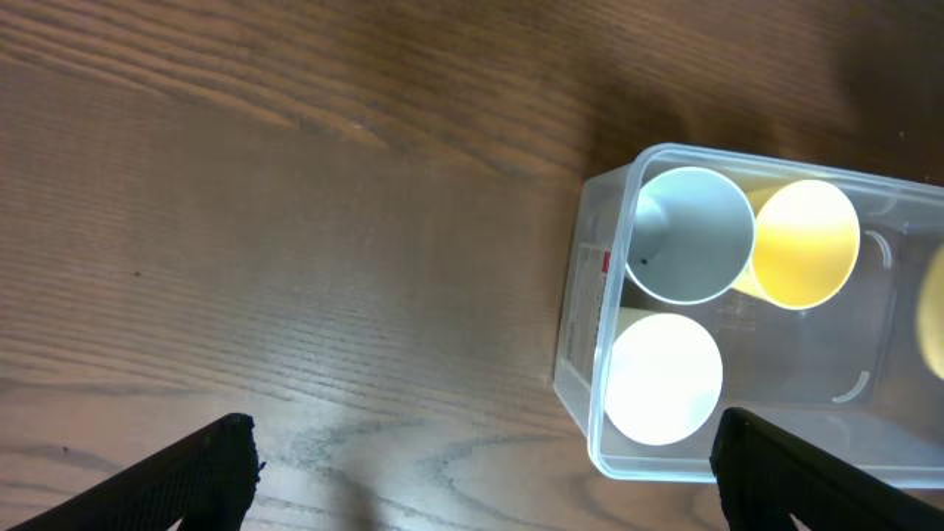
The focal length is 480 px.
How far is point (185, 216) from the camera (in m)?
0.302
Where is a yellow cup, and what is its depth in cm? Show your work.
Location: (798, 272)
Opposite edges: (790, 309), (809, 180)
Apparent size = sqrt((809 - 790)^2 + (309 - 180)^2) = 130 px
Real size ≈ 7.7 cm
Distance from the camera = focal length * real size / apparent size = 480 * 7.7 / 130 = 28.4 cm
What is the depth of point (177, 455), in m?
0.074
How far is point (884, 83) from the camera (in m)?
0.380
